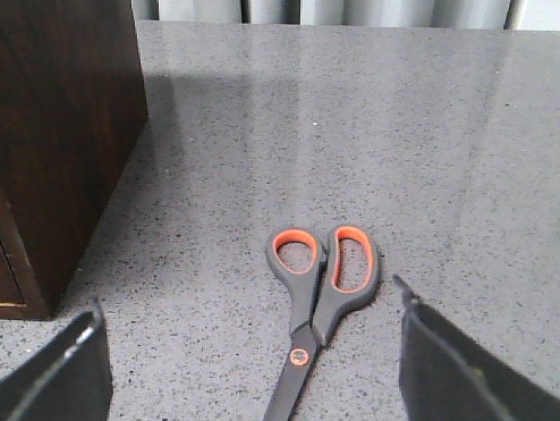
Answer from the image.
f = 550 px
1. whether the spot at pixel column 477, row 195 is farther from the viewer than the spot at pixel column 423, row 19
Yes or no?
no
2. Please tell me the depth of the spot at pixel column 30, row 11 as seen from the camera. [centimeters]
29.1 centimetres
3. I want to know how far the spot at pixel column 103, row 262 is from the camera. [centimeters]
38.2 centimetres
